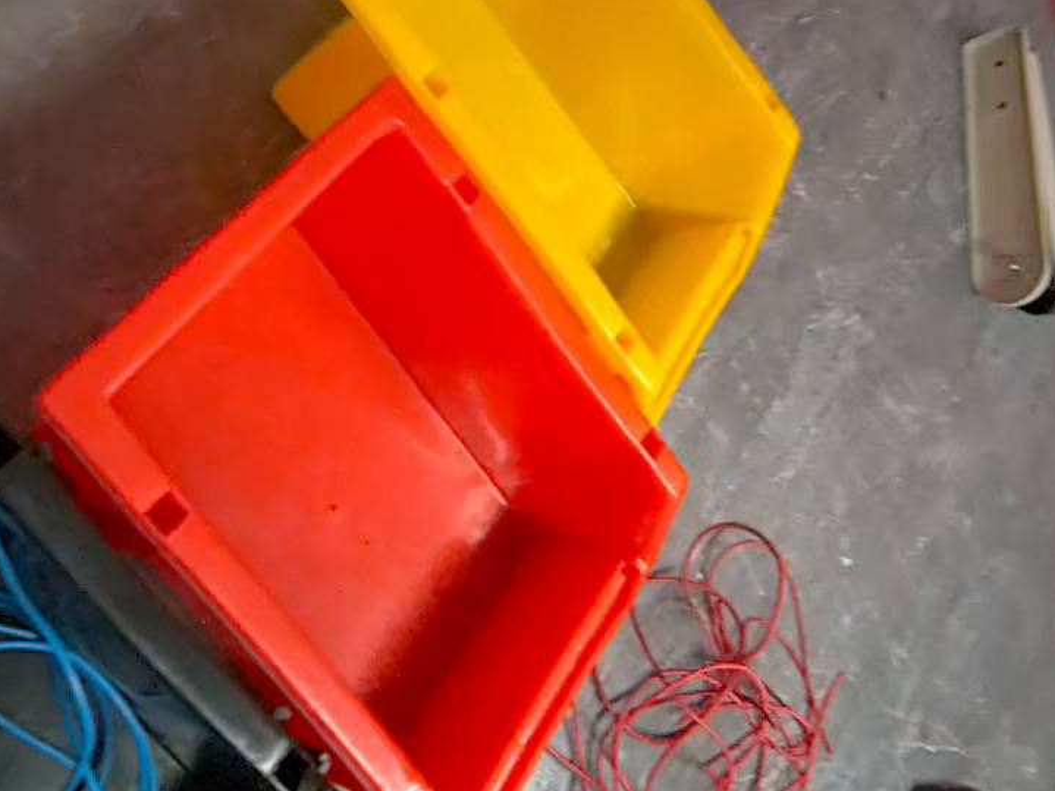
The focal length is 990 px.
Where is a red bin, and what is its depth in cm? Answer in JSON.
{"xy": [357, 432], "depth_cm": 31.8}
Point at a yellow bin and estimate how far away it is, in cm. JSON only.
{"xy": [523, 5], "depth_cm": 37.1}
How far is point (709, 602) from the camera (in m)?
0.394
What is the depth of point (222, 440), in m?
0.292
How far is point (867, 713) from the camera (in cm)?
43.6
